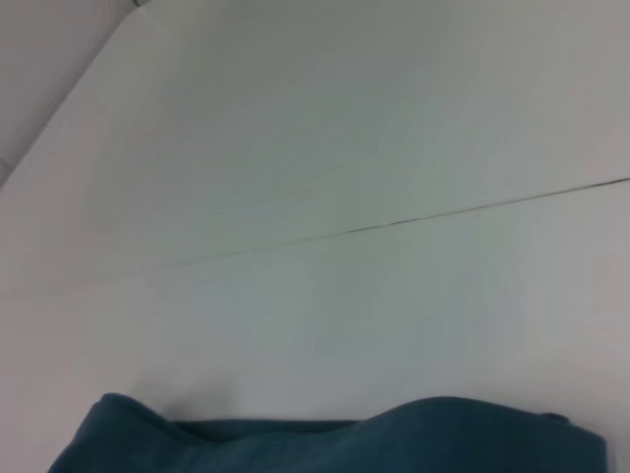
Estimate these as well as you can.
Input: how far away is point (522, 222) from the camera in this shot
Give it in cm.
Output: 30.1
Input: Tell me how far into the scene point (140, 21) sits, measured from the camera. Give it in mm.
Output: 938
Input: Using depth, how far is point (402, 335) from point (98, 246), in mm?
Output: 330
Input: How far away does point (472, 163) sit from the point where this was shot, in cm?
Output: 34.8
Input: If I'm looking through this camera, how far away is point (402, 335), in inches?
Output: 11.6
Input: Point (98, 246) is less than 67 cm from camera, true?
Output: yep
